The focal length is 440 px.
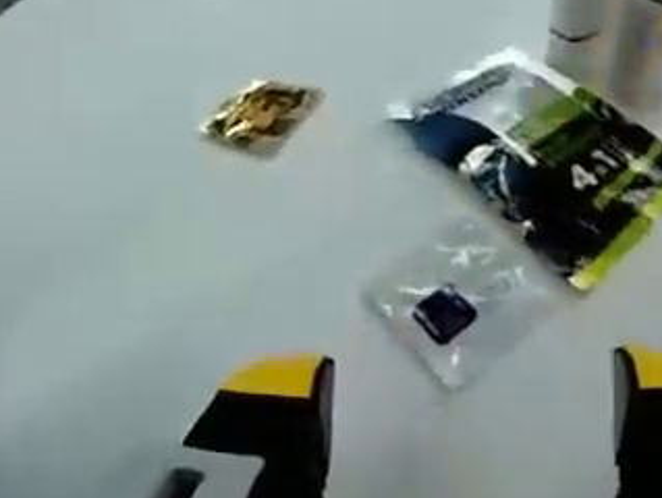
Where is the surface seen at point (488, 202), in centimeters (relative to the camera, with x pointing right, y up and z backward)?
(8.0, 2.3, -21.3)

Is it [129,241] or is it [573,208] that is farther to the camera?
[129,241]

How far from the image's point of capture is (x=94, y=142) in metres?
0.316

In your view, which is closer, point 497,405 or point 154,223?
point 497,405

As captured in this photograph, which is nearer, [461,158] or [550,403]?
[550,403]

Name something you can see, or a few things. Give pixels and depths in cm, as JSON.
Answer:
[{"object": "round white table", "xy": [158, 258], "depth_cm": 24.0}, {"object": "flat dark-blue-and-lime sachet", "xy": [548, 160], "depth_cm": 21.4}]

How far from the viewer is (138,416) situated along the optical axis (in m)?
0.192

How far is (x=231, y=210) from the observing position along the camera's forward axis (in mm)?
247

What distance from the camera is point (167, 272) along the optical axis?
0.764 ft

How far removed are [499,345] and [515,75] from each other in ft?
0.610

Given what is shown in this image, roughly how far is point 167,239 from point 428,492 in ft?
0.609

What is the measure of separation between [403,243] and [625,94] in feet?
0.586

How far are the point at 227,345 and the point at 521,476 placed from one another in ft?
0.453

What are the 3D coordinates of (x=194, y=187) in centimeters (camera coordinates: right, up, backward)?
(-8.6, 3.3, -26.3)

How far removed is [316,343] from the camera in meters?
0.196

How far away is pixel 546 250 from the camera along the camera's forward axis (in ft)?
0.622

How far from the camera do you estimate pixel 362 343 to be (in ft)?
0.626

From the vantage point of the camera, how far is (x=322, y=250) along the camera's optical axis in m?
0.221
